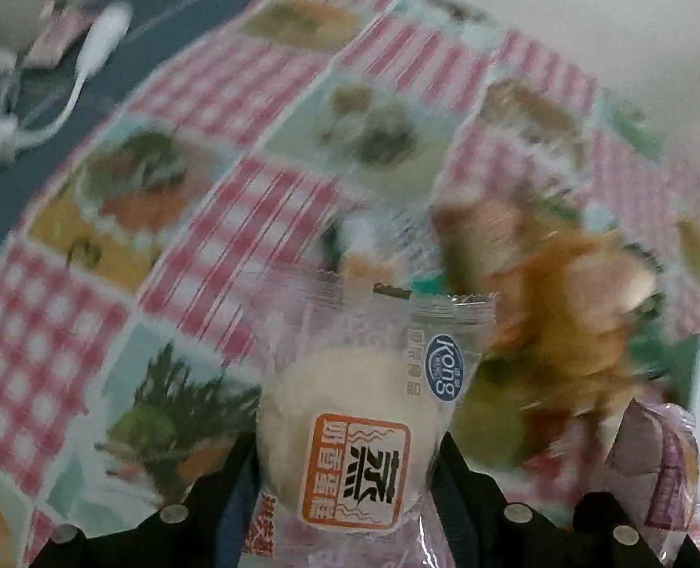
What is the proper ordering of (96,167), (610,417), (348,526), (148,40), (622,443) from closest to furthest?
(348,526)
(622,443)
(610,417)
(96,167)
(148,40)

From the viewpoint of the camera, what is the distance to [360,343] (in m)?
0.107

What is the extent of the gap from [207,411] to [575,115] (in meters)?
0.427

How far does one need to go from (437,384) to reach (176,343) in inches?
5.62

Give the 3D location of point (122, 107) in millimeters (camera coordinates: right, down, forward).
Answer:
(-184, -154, 255)

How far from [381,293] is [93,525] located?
0.612 ft

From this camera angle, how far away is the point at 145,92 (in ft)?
0.867

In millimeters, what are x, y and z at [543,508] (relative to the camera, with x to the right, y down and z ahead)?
(116, 127, 176)

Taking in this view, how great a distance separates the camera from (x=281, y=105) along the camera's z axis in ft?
0.886

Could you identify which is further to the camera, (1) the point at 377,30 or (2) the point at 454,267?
(1) the point at 377,30

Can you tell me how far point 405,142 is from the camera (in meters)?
0.271

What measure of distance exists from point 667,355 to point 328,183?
0.891 ft

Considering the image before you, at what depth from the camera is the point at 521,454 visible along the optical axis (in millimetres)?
189

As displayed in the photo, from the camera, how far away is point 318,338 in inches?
4.22

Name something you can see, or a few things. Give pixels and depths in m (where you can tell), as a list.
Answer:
- purple packet [656,476]
- orange label [358,473]: 0.089 m
- white cable [106,39]

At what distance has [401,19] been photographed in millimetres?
345

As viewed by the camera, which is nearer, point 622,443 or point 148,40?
point 622,443

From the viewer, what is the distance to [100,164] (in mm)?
229
